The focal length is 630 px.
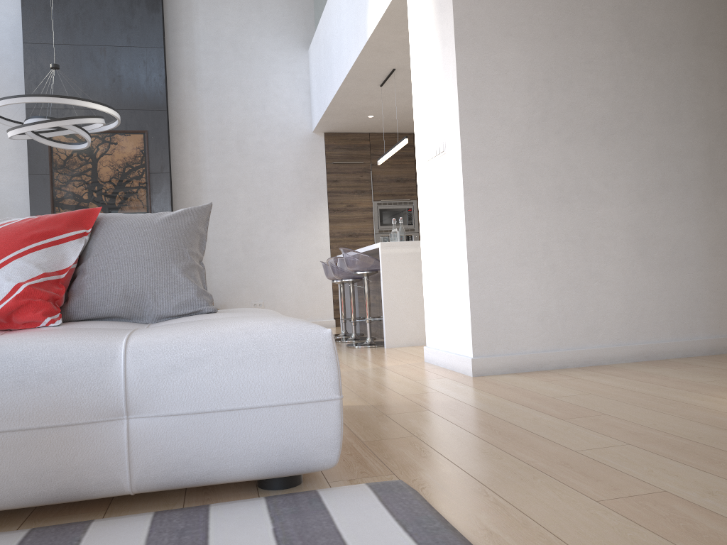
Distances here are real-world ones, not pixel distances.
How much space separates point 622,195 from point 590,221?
25 centimetres

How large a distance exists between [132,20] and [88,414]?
22.9ft

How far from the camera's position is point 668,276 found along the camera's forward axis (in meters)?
3.60

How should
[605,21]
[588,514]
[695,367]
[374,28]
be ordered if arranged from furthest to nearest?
1. [374,28]
2. [605,21]
3. [695,367]
4. [588,514]

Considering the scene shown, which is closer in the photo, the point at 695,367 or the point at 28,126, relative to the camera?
the point at 695,367

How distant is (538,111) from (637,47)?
75 centimetres

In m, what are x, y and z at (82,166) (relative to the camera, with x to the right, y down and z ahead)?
(-3.16, -1.19, 7.08)

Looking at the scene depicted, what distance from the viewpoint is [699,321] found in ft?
11.9

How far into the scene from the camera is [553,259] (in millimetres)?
3440

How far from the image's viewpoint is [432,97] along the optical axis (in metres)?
3.71

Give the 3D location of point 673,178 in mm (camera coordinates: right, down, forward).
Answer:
(1787, -542, 3630)

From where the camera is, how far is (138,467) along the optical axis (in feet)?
4.72

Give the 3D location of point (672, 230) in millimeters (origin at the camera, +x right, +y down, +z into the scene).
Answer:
(1777, -239, 3619)

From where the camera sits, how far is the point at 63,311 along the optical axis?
2.04m

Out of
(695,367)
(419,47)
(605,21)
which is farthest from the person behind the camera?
(419,47)

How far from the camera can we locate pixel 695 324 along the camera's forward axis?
11.9 feet

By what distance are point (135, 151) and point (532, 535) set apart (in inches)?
273

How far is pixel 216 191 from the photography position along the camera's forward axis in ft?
25.4

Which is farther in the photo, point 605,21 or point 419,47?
point 419,47

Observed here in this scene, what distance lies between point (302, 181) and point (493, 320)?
5060 mm

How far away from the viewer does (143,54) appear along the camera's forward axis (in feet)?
23.9

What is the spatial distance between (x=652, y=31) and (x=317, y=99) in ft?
14.9

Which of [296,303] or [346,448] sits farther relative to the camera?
[296,303]
